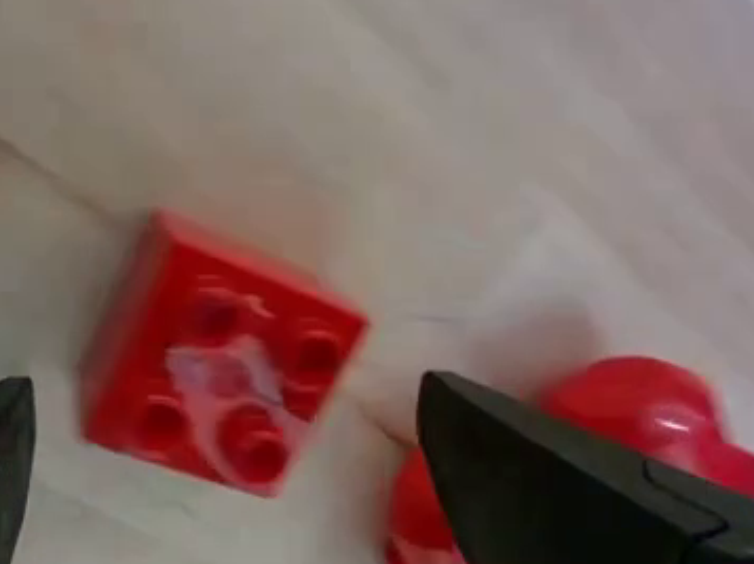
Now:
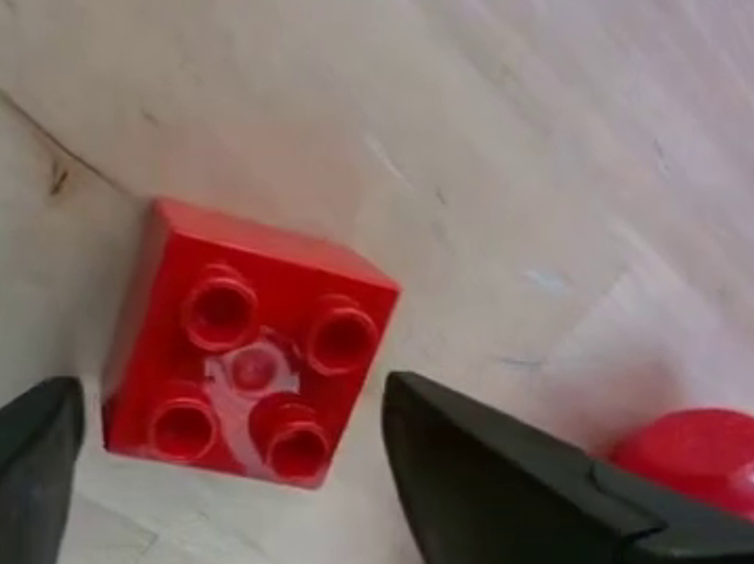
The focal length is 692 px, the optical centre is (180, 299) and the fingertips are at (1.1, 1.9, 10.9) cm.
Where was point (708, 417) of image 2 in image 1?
[624, 365]
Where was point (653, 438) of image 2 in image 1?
[572, 386]
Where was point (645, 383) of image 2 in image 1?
[563, 337]
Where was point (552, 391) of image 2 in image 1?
[471, 345]
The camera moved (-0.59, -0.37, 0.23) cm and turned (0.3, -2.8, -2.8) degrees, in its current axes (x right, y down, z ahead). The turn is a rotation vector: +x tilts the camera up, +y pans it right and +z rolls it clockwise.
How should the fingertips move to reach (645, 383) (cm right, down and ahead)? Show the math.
Match in image 1: (563, 337)
Lens distortion: small
Corrected for the turn = (563, 337) rotated by (-0.3, 2.8, 2.8) degrees = (606, 362)
Parallax in x = 606 - 645 = -39 px
Pixels from centre = 606 - 180 = 426 px
Depth = (focal length * move right - pixels from centre * move ahead) / parallax = (692 * (-0.59) - 426 * 0.23) / (-39) = (-408.28 - 97.98) / (-39) = -506.26 / (-39) = 13.0 cm
Right of the camera ≈ 8.9 cm
Down from the camera ≈ 1.6 cm
Offset = (right, down, depth) - fingertips = (8.9, 1.6, 13.0) - (1.1, 1.9, 10.9) = (7.8, -0.3, 2.1) cm
If I closed now, would that point be between the fingertips? no
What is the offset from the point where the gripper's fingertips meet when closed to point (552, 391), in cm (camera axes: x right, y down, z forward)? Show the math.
Match in image 1: (471, 345)
Lens distortion: small
Corrected for the turn = (471, 345) rotated by (-0.3, 2.8, 2.8) degrees = (509, 365)
Parallax in x = 509 - 552 = -43 px
Pixels from centre = 509 - 180 = 329 px
Depth = (focal length * move right - pixels from centre * move ahead) / parallax = (692 * (-0.59) - 329 * 0.23) / (-43) = (-408.28 - 75.67) / (-43) = -483.95 / (-43) = 11.3 cm
Right of the camera = (x - centre x) * depth / focal length = (552 - 180) * 11.3 / 692 = 6.1 cm
Down from the camera = (y - centre y) * depth / focal length = (391 - 299) * 11.3 / 692 = 1.5 cm
Offset = (right, down, depth) - fingertips = (6.1, 1.5, 11.3) - (1.1, 1.9, 10.9) = (5.0, -0.4, 0.4) cm
If I closed now, would that point be between the fingertips? no
